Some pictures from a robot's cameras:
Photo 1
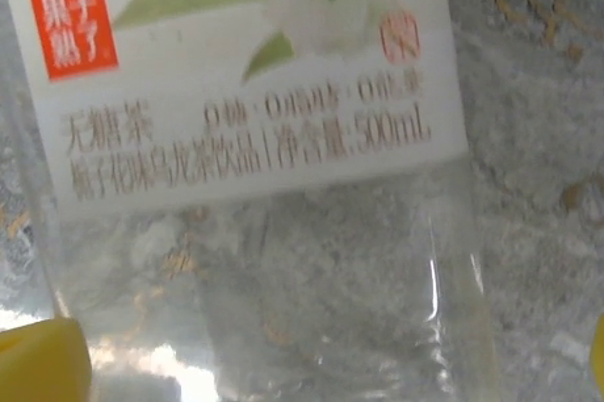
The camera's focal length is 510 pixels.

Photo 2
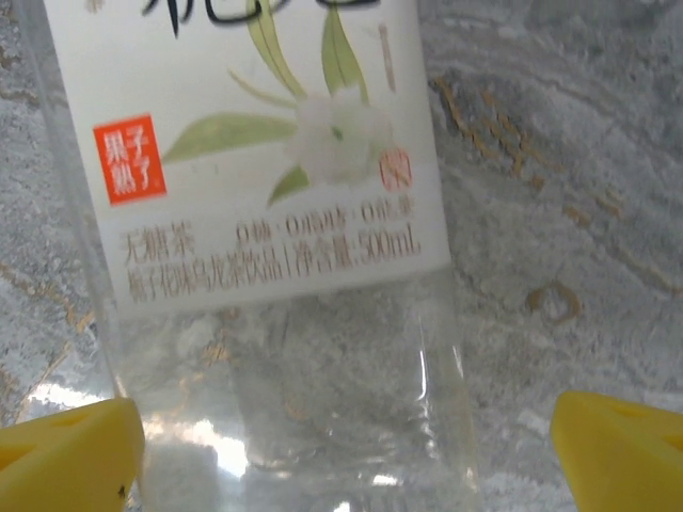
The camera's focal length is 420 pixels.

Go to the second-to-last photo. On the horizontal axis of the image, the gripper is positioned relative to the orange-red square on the right.
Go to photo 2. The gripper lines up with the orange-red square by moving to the left.
